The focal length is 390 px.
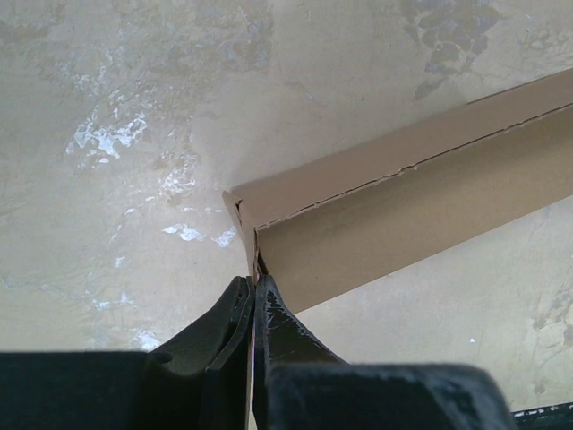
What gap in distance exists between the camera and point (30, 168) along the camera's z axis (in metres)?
0.353

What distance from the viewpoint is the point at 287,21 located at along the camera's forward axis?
1.188 ft

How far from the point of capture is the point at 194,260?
1.253 feet

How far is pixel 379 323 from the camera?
0.414m

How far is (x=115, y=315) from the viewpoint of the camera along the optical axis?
38.0 centimetres

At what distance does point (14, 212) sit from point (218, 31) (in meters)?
0.257

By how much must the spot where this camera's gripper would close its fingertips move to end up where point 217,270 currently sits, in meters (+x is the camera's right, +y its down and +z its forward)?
(-0.058, 0.029, 0.238)

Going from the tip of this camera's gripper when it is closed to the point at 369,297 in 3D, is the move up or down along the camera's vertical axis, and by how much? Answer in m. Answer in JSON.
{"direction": "down", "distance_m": 0.061}

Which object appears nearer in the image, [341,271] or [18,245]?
[341,271]

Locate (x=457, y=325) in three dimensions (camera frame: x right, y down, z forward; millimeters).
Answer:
(188, 121, 424)

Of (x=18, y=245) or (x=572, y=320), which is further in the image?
(x=572, y=320)

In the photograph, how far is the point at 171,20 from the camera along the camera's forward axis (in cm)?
35.0

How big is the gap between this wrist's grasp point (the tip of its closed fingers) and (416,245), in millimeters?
100

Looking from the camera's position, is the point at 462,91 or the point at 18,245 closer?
the point at 18,245

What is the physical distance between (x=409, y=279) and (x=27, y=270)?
0.386 meters

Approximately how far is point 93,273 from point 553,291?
493 millimetres

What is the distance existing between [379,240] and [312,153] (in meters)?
0.197

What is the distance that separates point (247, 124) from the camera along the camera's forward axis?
0.370m

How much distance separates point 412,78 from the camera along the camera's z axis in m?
0.383

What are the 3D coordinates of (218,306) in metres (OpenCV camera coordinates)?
(-0.019, 0.025, 0.106)

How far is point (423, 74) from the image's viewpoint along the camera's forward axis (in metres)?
0.383

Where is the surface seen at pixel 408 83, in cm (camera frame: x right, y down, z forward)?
(12.0, -12.9, 38.3)

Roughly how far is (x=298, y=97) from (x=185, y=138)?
0.378 ft

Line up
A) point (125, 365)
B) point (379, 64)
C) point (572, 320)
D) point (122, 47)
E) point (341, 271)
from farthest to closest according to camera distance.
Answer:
point (572, 320), point (379, 64), point (122, 47), point (341, 271), point (125, 365)

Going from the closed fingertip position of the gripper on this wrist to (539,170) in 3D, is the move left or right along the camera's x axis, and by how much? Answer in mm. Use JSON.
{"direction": "right", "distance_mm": 143}

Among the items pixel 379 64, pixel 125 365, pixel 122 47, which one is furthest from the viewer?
pixel 379 64

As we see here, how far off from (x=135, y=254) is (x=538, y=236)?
0.425 meters
